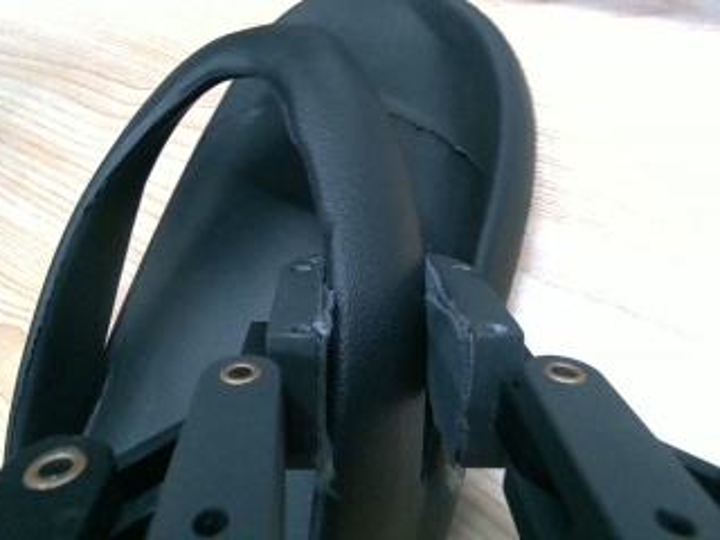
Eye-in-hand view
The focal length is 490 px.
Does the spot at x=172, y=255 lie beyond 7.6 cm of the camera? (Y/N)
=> Y.
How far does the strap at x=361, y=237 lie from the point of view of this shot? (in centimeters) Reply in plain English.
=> The strap at x=361, y=237 is at a depth of 8.7 cm.
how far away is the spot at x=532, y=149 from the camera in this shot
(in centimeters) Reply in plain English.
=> From the viewpoint of this photo, the spot at x=532, y=149 is 14.6 cm away.
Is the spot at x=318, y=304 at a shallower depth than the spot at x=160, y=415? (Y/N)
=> Y.
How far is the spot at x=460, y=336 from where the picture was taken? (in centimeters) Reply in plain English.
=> The distance from the camera to the spot at x=460, y=336 is 7.3 cm.
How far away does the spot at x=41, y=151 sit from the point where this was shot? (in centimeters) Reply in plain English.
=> From the look of it, the spot at x=41, y=151 is 22.9 cm from the camera.
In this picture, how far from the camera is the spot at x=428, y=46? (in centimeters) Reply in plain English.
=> The spot at x=428, y=46 is at a depth of 16.9 cm.
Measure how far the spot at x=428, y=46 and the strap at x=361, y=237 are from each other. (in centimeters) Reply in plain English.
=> The vector from the spot at x=428, y=46 to the strap at x=361, y=237 has a length of 11.1 cm.
